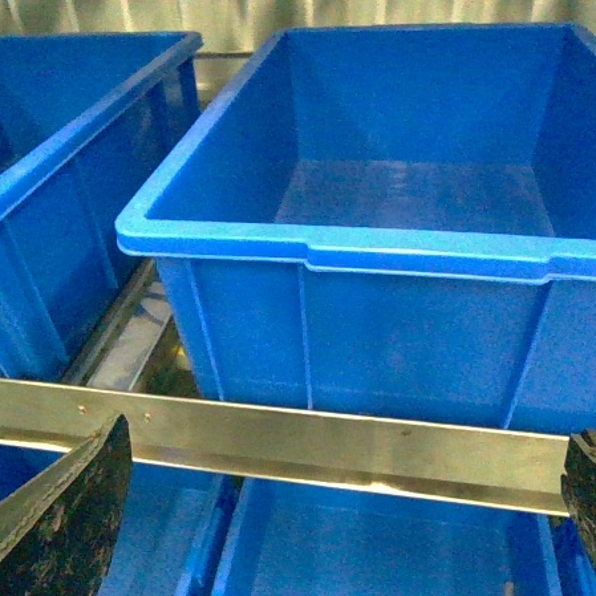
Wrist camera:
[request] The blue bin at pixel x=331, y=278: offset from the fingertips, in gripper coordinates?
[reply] 0.8 cm right / 5.9 cm down / 20.2 cm forward
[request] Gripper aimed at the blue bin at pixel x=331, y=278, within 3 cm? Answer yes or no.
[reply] no
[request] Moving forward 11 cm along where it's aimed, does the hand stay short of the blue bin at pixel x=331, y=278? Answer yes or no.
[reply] yes
